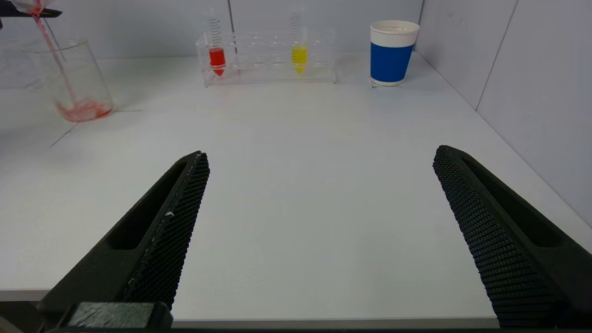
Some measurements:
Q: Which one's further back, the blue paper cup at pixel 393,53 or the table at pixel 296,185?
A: the blue paper cup
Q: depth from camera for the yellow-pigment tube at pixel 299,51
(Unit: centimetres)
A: about 51.4 cm
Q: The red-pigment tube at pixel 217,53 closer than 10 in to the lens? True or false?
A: false
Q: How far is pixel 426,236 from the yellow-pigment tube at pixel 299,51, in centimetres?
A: about 37.7 cm
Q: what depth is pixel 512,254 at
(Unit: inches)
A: about 3.1 in
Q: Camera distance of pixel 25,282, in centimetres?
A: about 24.3 cm
